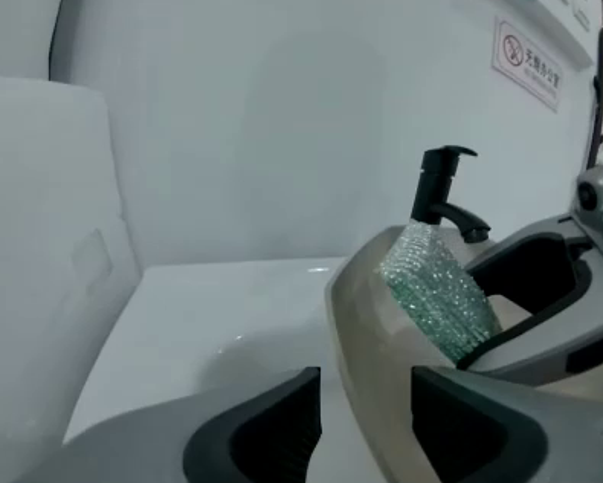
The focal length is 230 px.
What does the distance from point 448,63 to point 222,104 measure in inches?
13.41

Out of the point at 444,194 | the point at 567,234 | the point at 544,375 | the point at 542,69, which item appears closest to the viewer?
the point at 544,375

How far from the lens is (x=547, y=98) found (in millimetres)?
281

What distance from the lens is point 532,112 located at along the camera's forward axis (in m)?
0.293

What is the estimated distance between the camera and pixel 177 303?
256 mm

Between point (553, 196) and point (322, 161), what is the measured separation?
59.4 centimetres

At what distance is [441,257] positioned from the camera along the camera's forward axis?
11.5cm

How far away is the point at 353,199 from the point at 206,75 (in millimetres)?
259

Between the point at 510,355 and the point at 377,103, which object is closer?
the point at 510,355

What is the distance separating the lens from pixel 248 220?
333 millimetres

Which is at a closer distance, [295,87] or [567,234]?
[567,234]

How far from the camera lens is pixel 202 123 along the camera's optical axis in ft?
0.934

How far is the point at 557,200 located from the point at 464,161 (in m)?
0.380

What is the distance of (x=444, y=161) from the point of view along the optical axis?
0.688ft

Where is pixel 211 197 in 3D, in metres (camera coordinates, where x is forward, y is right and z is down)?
(0.318, -0.123, -0.059)

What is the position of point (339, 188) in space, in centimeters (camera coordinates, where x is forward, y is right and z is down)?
(32.8, 5.3, -7.7)

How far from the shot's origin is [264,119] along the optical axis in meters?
0.291

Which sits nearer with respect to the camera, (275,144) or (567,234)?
(567,234)

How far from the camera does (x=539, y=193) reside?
1.162ft

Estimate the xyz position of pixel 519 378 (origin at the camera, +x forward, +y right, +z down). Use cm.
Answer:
(6.3, 9.4, 6.3)

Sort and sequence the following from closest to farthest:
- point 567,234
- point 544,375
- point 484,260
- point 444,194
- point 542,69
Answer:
point 544,375
point 567,234
point 484,260
point 444,194
point 542,69

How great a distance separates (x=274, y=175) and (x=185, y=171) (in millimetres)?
118

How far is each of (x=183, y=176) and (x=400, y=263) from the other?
0.304 meters
